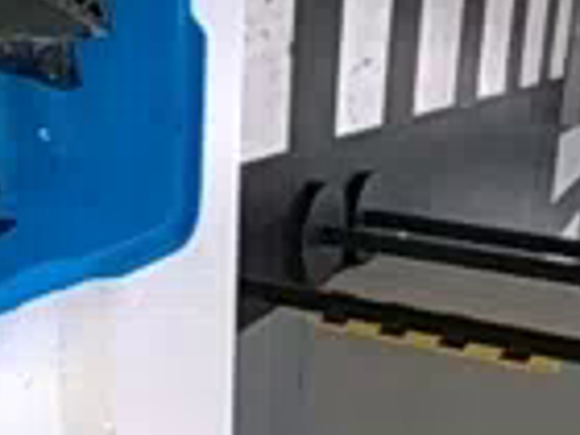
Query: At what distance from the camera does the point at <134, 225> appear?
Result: 48.9 cm
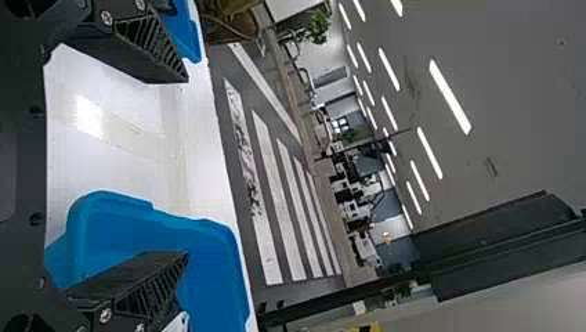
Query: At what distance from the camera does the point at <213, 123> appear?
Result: 68.9 cm
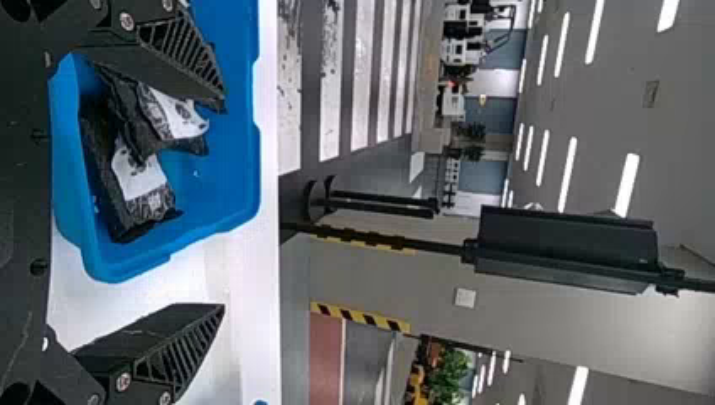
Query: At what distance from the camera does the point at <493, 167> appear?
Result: 1202.3 cm
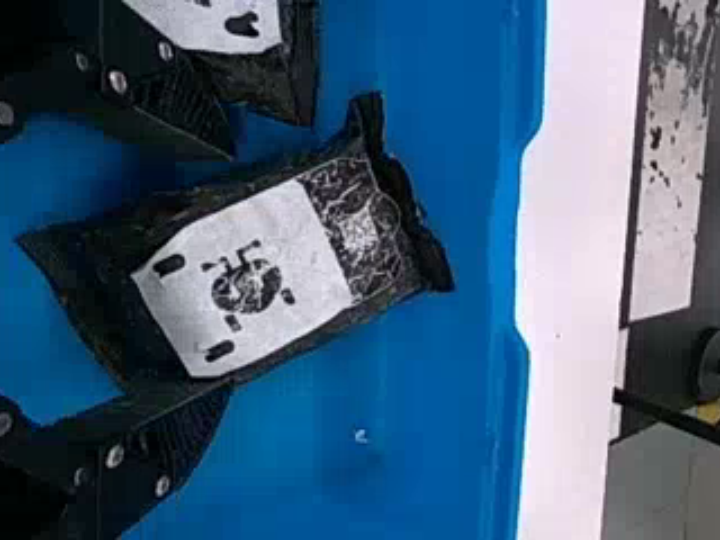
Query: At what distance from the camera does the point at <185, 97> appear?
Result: 14.9 cm
